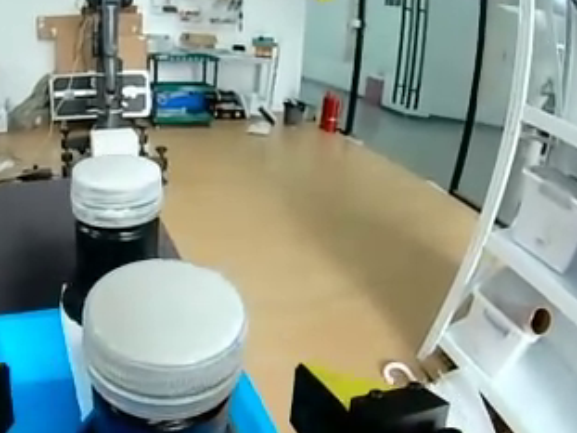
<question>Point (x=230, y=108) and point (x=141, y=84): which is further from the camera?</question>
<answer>point (x=230, y=108)</answer>
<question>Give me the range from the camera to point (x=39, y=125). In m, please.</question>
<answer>3.24 m</answer>
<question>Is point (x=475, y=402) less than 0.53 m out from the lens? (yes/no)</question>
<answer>no</answer>
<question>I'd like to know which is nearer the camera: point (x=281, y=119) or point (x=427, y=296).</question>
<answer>point (x=427, y=296)</answer>
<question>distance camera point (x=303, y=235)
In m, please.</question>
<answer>2.20 m</answer>
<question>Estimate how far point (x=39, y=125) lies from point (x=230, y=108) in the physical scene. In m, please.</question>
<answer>2.05 m</answer>
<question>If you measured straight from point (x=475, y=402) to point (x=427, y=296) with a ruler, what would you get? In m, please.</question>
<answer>0.82 m</answer>
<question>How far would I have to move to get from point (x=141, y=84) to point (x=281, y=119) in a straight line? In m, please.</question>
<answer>1.74 m</answer>
